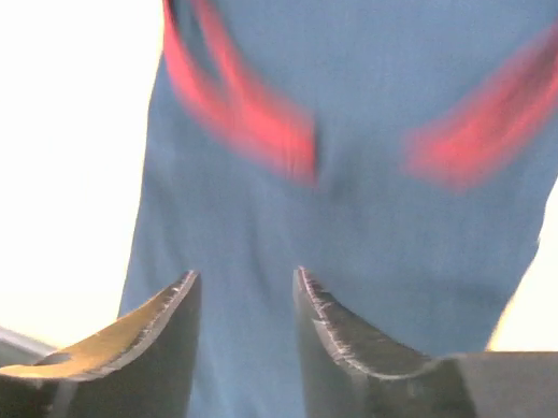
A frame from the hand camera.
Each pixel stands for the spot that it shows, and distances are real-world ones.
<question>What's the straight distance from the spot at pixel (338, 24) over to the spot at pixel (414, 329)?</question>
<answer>186 mm</answer>
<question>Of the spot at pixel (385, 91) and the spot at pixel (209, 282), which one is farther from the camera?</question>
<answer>the spot at pixel (385, 91)</answer>
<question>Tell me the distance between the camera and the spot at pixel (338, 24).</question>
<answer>255 mm</answer>
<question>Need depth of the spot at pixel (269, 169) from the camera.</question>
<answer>276 mm</answer>
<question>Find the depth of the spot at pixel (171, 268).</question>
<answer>307 mm</answer>
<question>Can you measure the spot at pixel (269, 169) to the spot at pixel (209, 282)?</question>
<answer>158 mm</answer>
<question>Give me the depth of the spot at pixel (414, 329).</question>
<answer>251 mm</answer>
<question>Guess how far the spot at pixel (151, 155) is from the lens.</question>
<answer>307 mm</answer>
